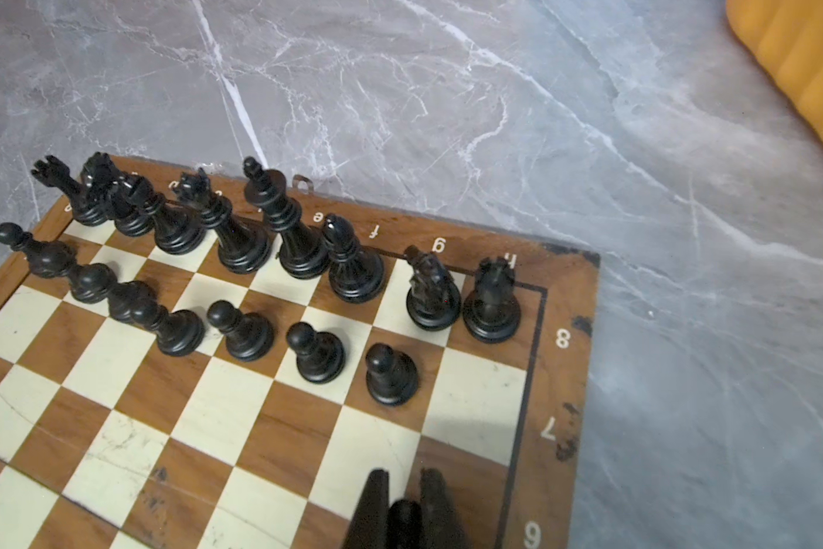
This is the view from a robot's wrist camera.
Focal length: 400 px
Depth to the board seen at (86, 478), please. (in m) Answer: 0.124 m
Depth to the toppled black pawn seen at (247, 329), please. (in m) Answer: 0.128 m
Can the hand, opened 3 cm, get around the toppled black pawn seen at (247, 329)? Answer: yes
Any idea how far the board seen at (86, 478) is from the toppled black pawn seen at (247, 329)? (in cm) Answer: 6.6 cm
